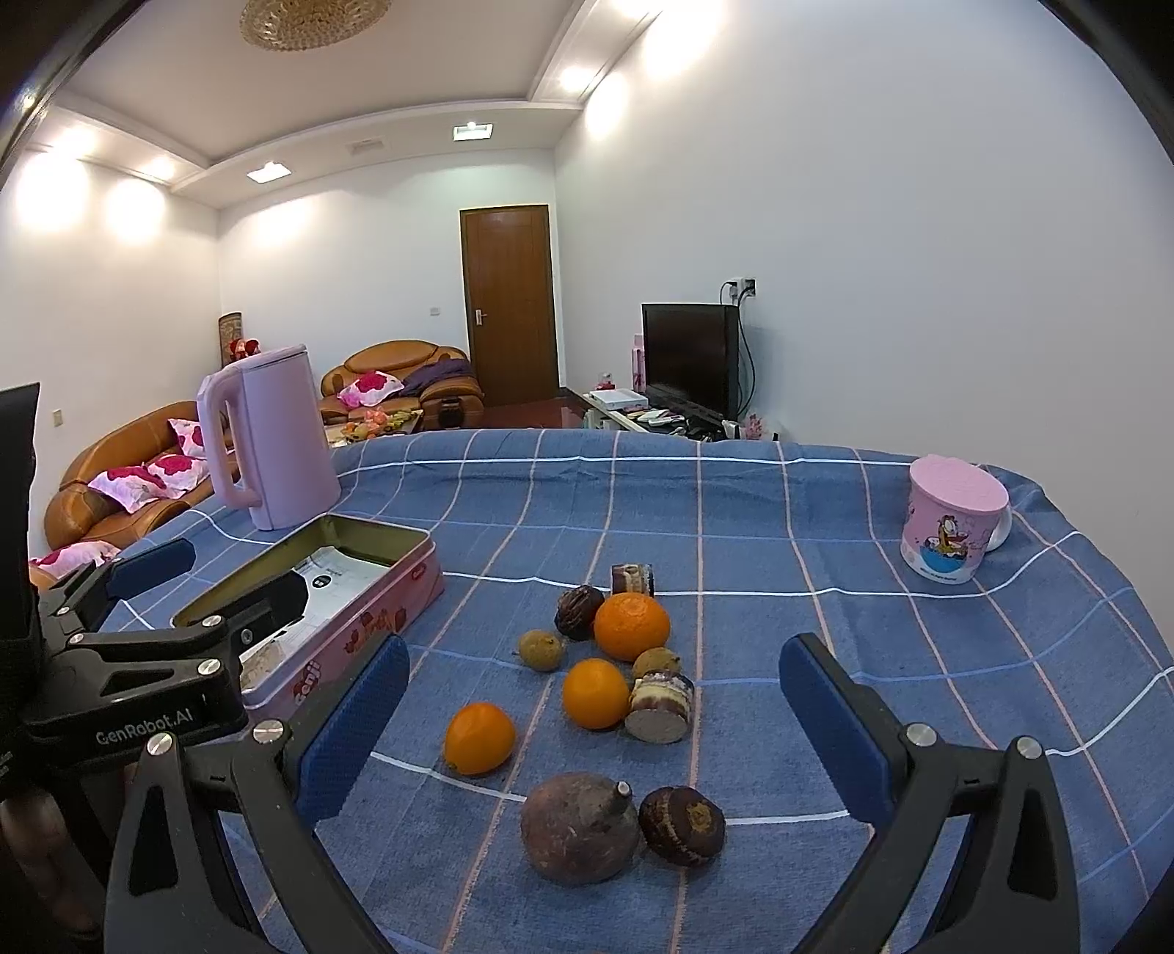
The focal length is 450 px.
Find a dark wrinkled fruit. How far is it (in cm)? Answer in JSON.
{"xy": [580, 604], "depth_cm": 28.4}
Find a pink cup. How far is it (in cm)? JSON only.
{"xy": [955, 501], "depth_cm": 27.6}
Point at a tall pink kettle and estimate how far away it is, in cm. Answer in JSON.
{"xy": [287, 485], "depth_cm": 46.3}
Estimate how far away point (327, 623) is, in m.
0.236
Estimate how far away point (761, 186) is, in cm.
127.0
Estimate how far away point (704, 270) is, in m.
1.802
